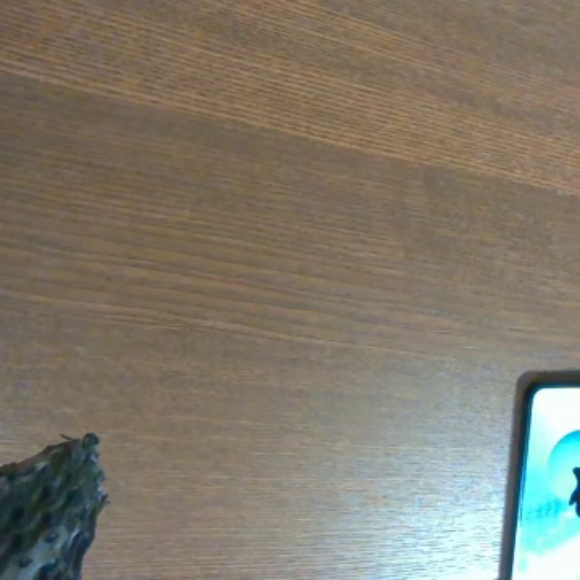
[request] Which direction, left or right, aligns the end effector with the phone located at [577, 416]?
[reply] right
[request] What forward advance puts the fingertips level with the phone located at [577, 416]? I need it in cm. No need to be exact.
[reply] 18
